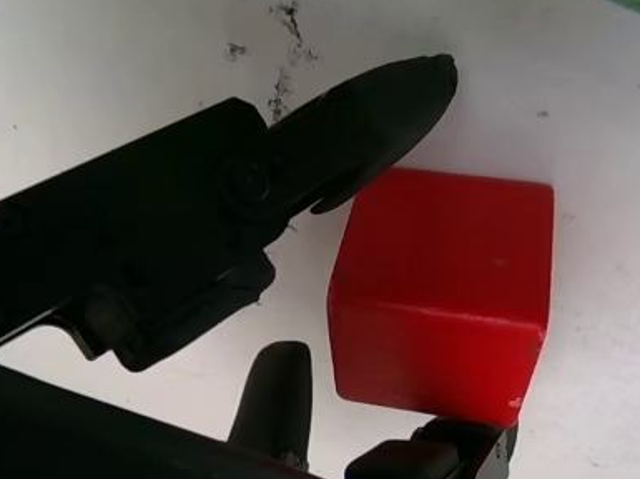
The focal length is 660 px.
Q: Depth to the red block, please. In centimeters, please. No need to be exact.
A: The distance between the lens and the red block is 15cm.
Q: Before the grasp: does the red block fit within a 10cm grip aperture? Return a boolean.
A: true
